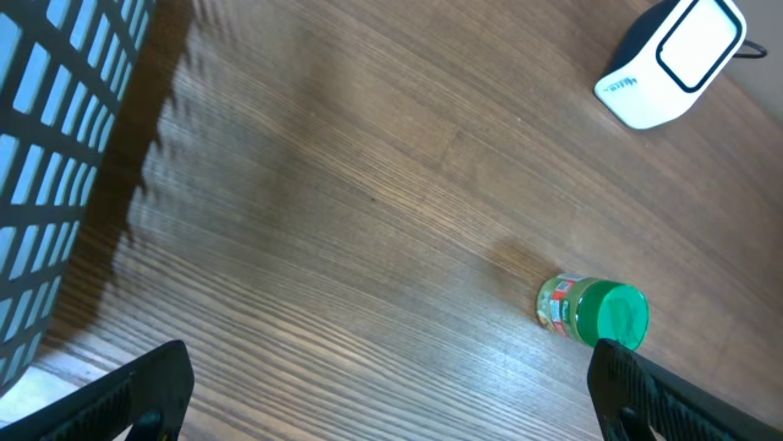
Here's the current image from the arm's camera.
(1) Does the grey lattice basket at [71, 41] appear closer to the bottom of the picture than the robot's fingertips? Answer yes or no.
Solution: no
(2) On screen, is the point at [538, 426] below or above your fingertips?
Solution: below
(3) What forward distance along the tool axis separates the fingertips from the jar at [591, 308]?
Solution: approx. 213 mm
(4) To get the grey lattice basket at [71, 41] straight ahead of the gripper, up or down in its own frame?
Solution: up
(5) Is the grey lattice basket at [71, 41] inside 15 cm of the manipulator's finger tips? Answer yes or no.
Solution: no
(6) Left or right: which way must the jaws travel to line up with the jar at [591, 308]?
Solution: right
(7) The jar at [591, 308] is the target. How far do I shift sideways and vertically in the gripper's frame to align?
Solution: right 179 mm, down 153 mm
